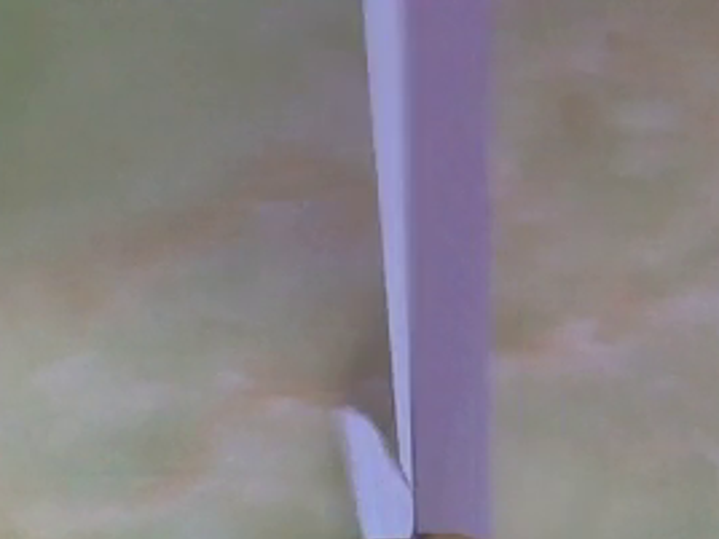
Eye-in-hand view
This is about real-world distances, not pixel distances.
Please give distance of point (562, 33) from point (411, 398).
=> 0.071 m
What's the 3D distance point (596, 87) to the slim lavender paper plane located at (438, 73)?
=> 0.033 m
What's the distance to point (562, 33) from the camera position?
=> 0.188 m
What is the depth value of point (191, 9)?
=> 0.163 m
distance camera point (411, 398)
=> 0.185 m
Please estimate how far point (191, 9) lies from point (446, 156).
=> 0.051 m
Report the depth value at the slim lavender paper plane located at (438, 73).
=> 0.181 m
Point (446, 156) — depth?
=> 0.183 m
